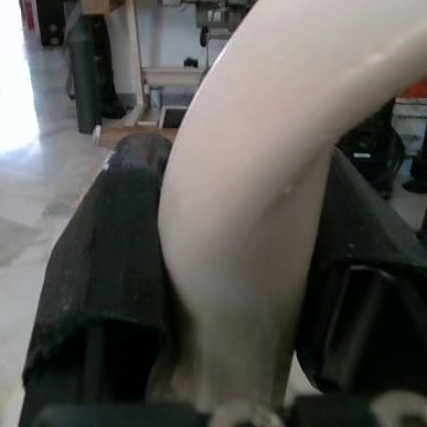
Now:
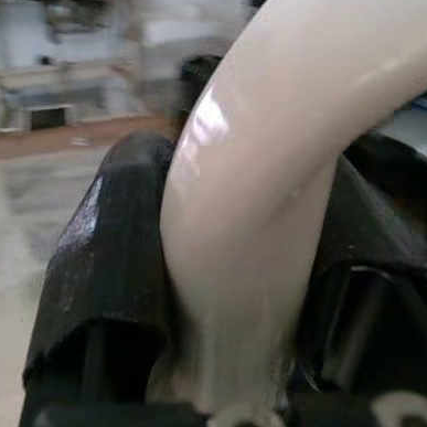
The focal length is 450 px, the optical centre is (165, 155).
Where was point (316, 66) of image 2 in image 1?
moved
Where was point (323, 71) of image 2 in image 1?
moved
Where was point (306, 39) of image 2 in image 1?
moved
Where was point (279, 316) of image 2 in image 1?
on the gripper
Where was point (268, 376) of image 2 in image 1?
on the gripper
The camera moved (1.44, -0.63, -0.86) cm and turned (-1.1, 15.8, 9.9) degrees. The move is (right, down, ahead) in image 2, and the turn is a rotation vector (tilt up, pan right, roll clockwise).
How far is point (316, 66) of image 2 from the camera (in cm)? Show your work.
Match in image 1: it moved, so can't triangulate
Depth by eye ≈ 6.9 cm
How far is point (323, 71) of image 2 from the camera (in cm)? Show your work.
Match in image 1: it moved, so can't triangulate
Depth by eye ≈ 6.9 cm
